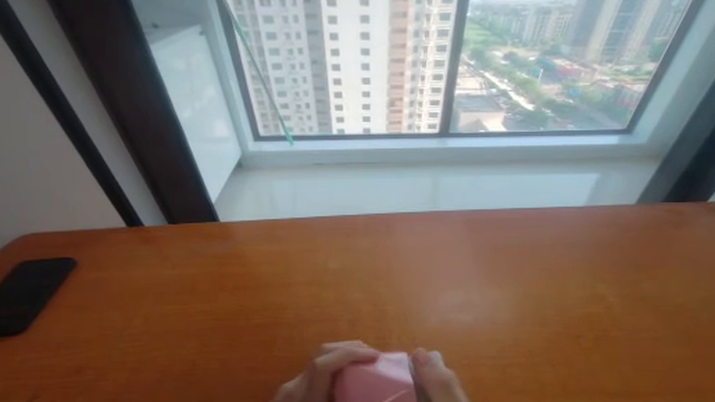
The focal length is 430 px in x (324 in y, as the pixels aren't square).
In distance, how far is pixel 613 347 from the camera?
415 millimetres

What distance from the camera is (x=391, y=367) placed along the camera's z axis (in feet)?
1.018

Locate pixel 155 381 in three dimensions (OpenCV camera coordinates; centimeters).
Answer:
(-21.0, 24.9, 42.3)

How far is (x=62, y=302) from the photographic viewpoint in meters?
0.557

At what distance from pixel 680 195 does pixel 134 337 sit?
962mm

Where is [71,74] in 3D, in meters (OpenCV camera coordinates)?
(-0.364, -0.207, 0.586)

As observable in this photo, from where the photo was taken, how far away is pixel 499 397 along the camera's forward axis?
37.3cm

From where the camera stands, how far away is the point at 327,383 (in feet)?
0.999

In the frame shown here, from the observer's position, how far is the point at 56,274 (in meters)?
0.610

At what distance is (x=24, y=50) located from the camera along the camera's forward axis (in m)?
0.523

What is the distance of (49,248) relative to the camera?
666 mm

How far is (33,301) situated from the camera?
55.7cm

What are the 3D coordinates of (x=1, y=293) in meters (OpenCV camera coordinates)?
(-0.477, 0.166, 0.571)
